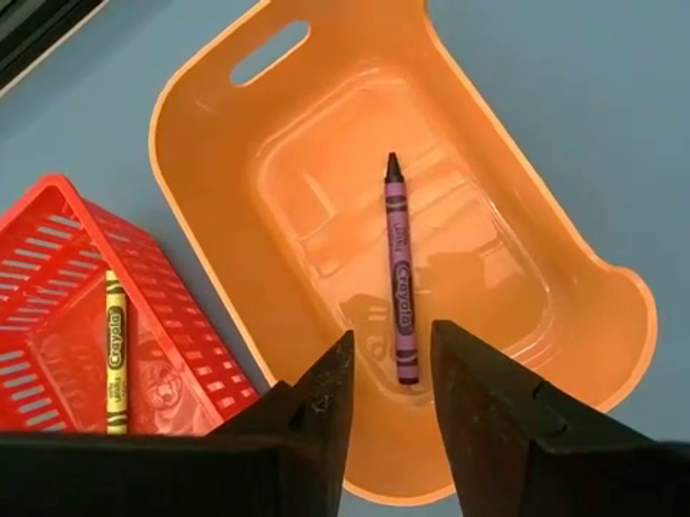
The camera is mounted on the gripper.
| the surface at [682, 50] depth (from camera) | 17.8 cm |
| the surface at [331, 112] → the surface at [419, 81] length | 3.9 cm |
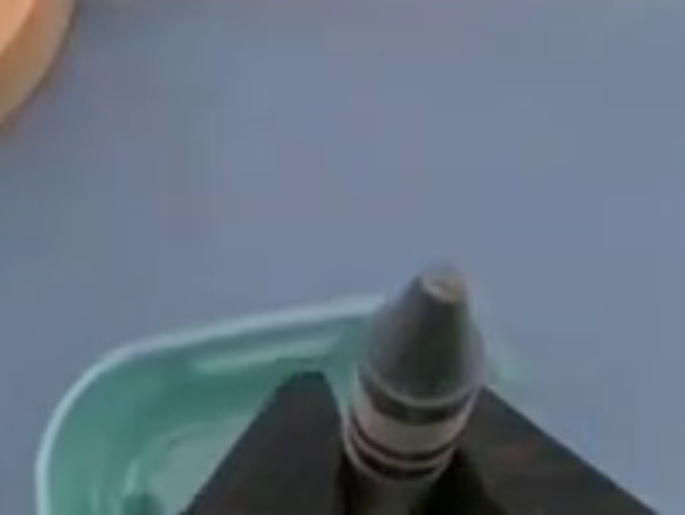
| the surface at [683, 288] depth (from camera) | 31.0 cm |
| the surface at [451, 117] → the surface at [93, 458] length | 13.6 cm |
